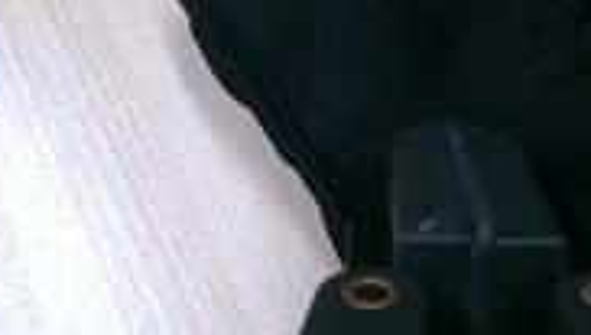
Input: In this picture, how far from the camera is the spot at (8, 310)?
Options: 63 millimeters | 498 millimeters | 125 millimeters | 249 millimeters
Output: 125 millimeters
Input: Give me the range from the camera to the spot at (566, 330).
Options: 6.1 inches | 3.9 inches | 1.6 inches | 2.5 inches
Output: 2.5 inches
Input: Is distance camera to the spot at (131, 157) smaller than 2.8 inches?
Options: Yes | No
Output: No
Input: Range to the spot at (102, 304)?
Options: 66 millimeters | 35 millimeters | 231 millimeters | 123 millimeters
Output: 123 millimeters
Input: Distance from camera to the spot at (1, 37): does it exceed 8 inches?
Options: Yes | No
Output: No
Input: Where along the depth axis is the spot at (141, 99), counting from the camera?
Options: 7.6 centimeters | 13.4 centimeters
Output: 13.4 centimeters
